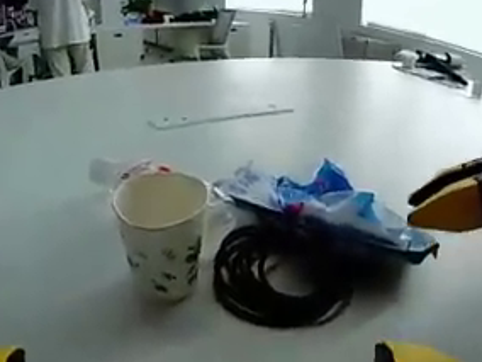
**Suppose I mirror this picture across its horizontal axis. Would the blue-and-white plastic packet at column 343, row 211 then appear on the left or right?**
Right.

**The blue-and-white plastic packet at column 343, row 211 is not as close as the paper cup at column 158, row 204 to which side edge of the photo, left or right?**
Left.

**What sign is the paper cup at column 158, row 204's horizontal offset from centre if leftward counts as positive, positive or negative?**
Positive.

